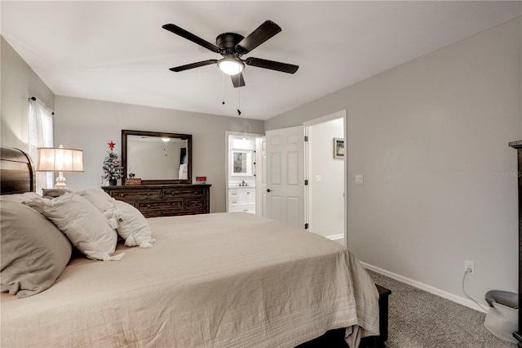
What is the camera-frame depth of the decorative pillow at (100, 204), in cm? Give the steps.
Edges: (81, 190), (117, 228)
Actual size across the view ~ 36.6 cm
Apparent size = sqrt((117 - 81)**2 + (228 - 190)**2) = 52 px
Focal length ~ 240 px
Depth = focal length * actual size / apparent size = 240 * 36.6 / 52 = 168.9 cm
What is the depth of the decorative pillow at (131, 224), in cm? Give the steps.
Edges: (123, 201), (140, 247)
Actual size across the view ~ 33.3 cm
Apparent size = sqrt((140 - 123)**2 + (247 - 201)**2) = 49 px
Depth = focal length * actual size / apparent size = 240 * 33.3 / 49 = 163.1 cm
